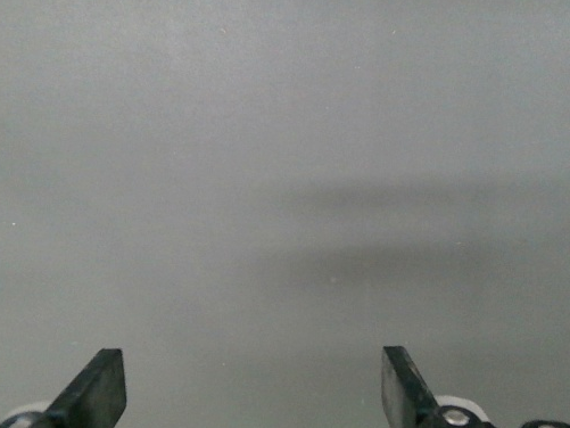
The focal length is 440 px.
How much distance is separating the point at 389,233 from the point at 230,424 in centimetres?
34.1

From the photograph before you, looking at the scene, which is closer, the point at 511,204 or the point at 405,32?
the point at 405,32

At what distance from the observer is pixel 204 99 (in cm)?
48.4

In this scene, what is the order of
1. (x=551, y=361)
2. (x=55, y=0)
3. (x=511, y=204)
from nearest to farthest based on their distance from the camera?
(x=55, y=0) < (x=511, y=204) < (x=551, y=361)

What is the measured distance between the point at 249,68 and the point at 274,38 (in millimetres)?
42

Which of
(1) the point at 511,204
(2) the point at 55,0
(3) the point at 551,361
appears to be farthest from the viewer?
(3) the point at 551,361

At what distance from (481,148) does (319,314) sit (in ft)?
0.912

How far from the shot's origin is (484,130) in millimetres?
497

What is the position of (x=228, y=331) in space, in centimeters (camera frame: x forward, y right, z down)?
(56.6, -7.3, 15.1)

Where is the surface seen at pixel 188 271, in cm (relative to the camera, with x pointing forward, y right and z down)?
(54.2, -11.9, 7.1)

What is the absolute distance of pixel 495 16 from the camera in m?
0.463

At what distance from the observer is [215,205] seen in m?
0.519

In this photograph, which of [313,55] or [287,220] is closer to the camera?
[313,55]

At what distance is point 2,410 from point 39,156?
36.4cm

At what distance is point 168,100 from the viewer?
1.589 ft

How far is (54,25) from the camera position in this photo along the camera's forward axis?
461 millimetres

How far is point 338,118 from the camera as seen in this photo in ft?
1.614

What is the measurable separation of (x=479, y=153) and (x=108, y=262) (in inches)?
18.06

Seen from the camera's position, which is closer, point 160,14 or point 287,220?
point 160,14

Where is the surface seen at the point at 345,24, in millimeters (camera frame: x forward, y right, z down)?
(464, 64, -201)

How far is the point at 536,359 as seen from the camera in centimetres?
58.2

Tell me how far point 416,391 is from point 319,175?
1.316ft

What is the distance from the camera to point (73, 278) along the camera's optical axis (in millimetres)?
544
